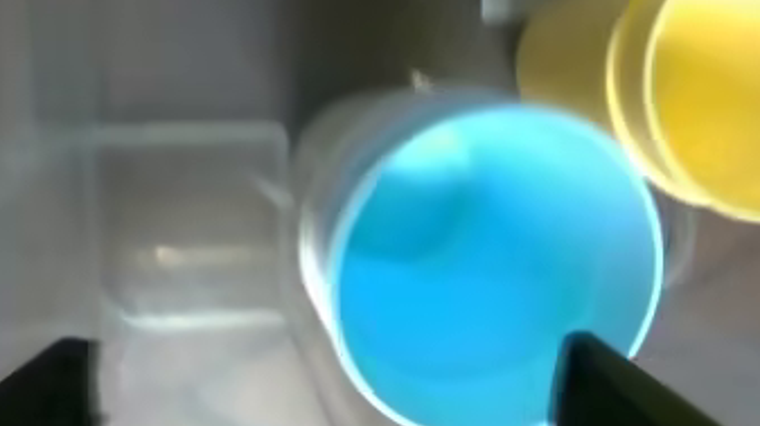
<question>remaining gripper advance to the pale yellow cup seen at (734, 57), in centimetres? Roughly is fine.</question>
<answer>16 cm</answer>
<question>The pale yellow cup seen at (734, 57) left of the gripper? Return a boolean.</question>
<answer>false</answer>
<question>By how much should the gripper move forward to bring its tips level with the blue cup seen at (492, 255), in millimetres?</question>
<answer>122 mm</answer>
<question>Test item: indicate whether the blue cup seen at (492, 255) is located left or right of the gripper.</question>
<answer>right</answer>
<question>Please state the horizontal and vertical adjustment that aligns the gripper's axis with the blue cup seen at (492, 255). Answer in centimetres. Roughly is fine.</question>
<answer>6 cm right / 7 cm down</answer>
